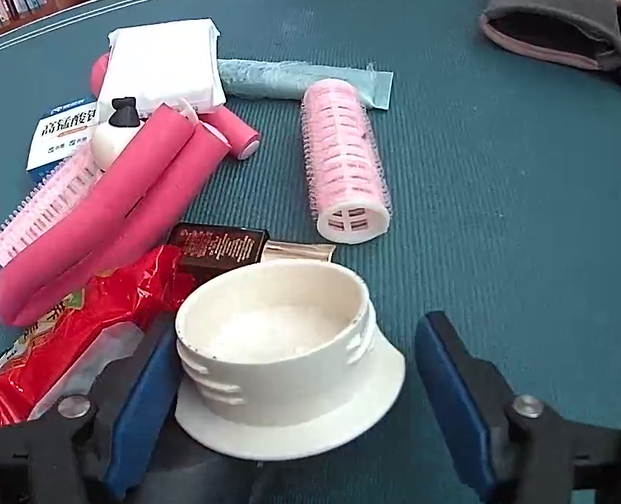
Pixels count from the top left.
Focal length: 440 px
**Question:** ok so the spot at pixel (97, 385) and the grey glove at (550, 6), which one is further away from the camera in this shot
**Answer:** Looks like the grey glove at (550, 6).

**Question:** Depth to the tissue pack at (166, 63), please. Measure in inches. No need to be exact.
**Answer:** The depth is 6 in.

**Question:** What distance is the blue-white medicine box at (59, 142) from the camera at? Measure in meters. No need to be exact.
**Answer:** Somewhere near 0.20 m.

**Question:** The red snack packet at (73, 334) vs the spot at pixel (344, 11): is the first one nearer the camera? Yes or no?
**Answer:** yes

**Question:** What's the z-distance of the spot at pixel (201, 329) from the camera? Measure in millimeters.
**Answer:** Estimated at 106 mm.

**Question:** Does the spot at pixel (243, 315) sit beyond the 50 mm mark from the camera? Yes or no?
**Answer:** yes

